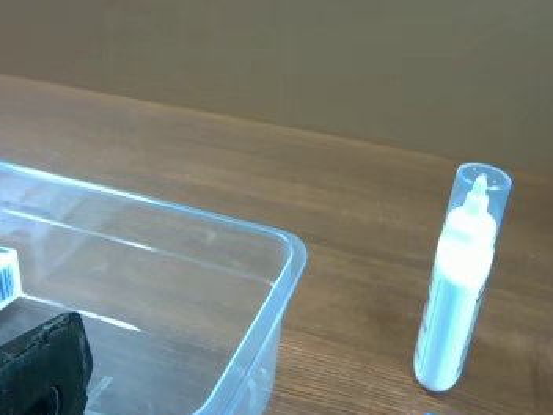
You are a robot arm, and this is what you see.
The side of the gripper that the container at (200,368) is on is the left.
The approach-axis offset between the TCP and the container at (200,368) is 0.151 m.
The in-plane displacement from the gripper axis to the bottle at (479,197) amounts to 0.069 m to the right and 0.062 m down.
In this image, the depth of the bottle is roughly 0.271 m.
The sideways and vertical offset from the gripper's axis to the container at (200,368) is 0.089 m to the left and 0.173 m down.
